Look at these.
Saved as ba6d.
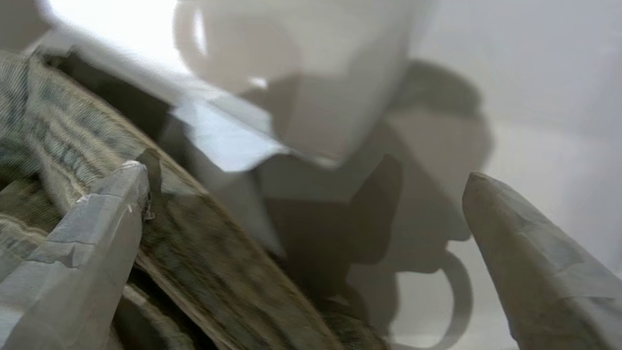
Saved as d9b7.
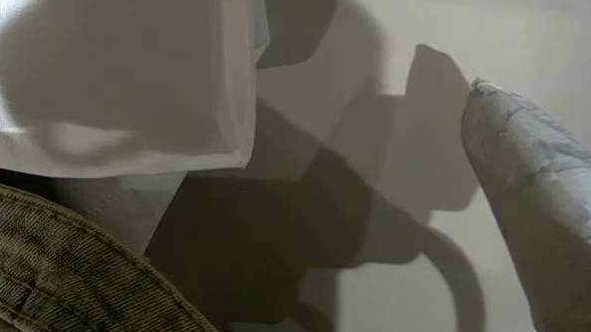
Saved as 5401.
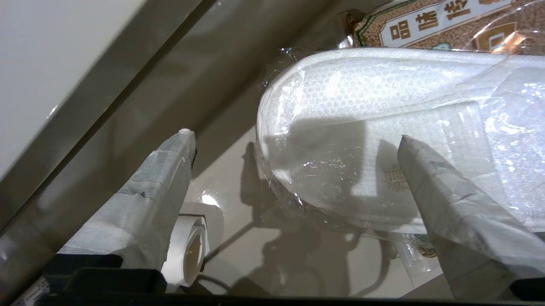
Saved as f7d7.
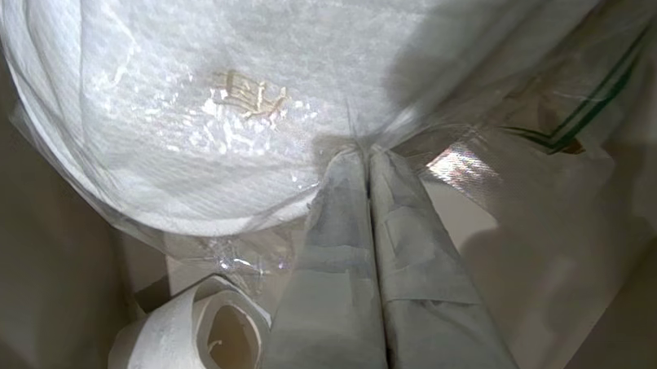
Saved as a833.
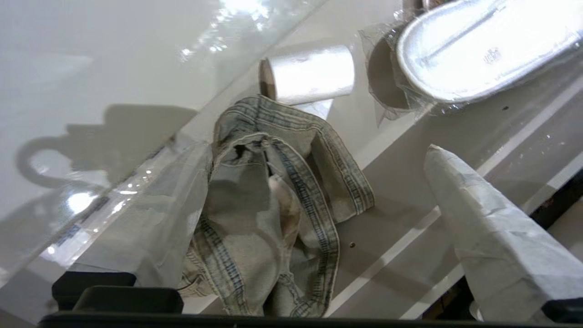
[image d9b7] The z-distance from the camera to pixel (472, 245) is 19.8 centimetres.
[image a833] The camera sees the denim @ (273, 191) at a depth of 34.1 centimetres.
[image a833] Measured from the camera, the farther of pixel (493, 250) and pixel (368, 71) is pixel (368, 71).
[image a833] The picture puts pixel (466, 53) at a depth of 35.8 centimetres.
